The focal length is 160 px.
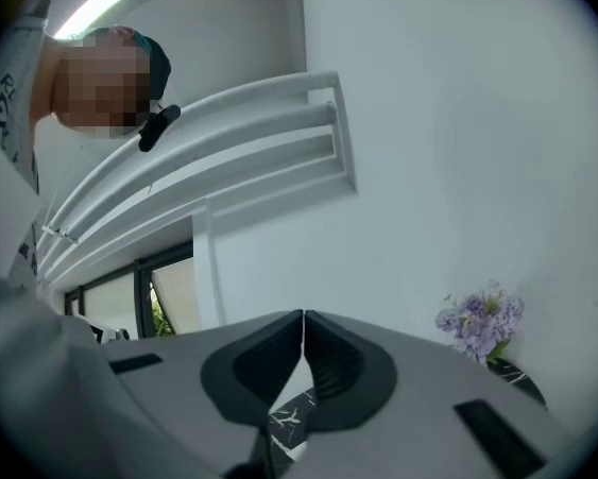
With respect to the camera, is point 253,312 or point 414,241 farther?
point 253,312

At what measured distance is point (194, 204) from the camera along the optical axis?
0.964 m

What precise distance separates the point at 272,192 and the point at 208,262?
57.3 centimetres

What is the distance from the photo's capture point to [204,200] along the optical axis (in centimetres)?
97.0

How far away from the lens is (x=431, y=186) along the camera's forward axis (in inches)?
15.19

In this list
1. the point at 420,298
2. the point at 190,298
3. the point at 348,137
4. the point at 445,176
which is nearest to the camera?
the point at 445,176

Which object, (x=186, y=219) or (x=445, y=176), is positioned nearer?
(x=445, y=176)

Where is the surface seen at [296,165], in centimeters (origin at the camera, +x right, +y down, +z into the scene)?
(-1.8, -53.1, 107.0)

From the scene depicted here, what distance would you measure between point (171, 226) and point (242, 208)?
1.817ft

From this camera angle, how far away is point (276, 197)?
0.988 metres

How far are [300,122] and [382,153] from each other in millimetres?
546

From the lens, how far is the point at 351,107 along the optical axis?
63.3cm

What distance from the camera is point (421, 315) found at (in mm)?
637

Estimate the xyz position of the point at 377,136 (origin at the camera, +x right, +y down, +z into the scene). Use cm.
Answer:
(33.0, -43.3, 55.2)

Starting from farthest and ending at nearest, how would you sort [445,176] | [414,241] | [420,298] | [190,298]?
[190,298] → [420,298] → [414,241] → [445,176]

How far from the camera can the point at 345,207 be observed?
0.930m

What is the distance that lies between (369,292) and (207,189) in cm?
124.3

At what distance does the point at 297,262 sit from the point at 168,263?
4.002ft

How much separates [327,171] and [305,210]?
0.351m

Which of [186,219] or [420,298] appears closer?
[420,298]

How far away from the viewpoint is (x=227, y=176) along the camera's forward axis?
104.1 cm

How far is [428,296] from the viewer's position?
0.549 m

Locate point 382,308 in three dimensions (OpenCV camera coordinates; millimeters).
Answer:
(419, 354, 718)
